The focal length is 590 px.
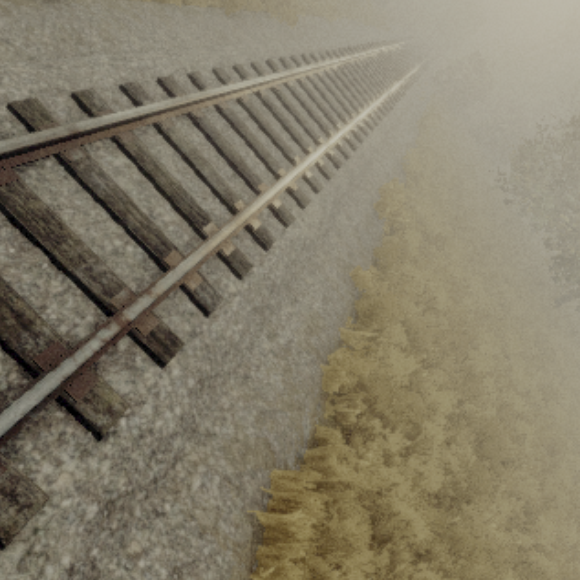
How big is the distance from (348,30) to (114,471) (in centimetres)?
2432

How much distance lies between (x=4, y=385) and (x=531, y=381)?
13715 millimetres

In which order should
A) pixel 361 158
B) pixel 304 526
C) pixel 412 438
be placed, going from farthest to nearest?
pixel 361 158 → pixel 412 438 → pixel 304 526

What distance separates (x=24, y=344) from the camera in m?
3.73

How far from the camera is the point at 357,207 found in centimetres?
1186

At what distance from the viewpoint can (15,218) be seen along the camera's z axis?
173 inches

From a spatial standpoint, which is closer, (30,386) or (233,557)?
(30,386)

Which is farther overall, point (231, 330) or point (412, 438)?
point (412, 438)

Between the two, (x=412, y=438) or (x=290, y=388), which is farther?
(x=412, y=438)

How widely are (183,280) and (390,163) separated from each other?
12.0 metres

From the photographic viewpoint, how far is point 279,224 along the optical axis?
8142 millimetres

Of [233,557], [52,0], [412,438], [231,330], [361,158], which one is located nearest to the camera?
[233,557]

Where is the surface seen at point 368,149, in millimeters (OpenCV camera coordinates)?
(1866, -3286, 14900)

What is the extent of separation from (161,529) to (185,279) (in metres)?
2.43

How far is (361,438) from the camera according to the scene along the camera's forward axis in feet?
23.2

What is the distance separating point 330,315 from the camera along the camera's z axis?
8009mm

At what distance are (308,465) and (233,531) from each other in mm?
1675

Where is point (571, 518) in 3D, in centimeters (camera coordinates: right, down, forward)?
(532, 435, 1077)

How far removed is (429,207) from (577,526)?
350 inches

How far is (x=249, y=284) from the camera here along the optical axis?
6525 millimetres

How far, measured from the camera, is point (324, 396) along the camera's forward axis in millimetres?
7080
